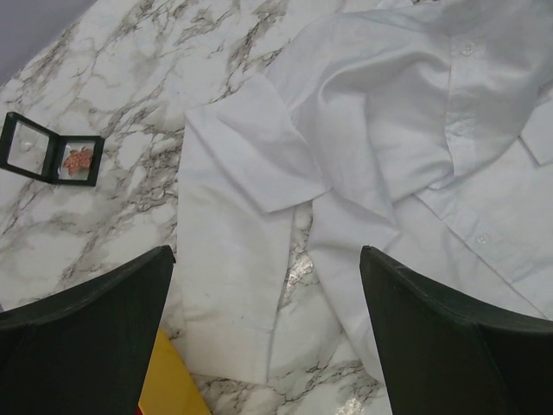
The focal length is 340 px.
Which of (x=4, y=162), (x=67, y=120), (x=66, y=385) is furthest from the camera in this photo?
(x=67, y=120)

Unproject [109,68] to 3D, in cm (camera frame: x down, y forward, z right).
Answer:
(-20.7, 48.5, -24.5)

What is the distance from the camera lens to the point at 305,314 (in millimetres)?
362

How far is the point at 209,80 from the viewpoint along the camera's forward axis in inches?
17.55

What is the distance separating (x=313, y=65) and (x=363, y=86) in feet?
0.220

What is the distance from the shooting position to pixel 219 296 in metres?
0.381

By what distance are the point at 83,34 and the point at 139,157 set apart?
239mm

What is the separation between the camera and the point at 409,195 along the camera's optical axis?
0.359 m

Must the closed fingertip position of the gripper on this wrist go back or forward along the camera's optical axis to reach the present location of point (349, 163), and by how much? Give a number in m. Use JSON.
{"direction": "forward", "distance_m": 0.173}

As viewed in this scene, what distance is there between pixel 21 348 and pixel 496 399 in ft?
0.292

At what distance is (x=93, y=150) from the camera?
45.2 centimetres

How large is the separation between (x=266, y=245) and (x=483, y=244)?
0.732 ft

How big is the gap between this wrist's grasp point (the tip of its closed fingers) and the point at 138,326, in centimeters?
5.8

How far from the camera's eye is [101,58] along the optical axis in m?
0.492

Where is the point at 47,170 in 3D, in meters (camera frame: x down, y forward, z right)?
(-0.055, 0.450, -0.311)

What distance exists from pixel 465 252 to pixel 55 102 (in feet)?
1.889

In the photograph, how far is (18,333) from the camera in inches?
2.48

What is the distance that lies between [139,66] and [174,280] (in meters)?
0.305

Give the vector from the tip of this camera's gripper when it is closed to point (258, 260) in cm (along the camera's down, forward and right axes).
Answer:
(3.6, 22.6, -1.6)

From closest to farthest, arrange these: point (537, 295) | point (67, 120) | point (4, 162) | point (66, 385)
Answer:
point (66, 385) → point (537, 295) → point (4, 162) → point (67, 120)

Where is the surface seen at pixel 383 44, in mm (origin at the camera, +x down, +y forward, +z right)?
(-159, 320, 99)

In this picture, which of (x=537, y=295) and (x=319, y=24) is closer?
(x=537, y=295)

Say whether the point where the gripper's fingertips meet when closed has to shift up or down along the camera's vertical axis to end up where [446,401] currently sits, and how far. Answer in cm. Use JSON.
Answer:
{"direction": "down", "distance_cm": 2.4}

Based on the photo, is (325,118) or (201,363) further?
(201,363)

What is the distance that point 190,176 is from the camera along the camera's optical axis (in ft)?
1.368

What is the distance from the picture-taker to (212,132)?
41.8 centimetres

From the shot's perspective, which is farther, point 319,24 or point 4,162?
point 4,162
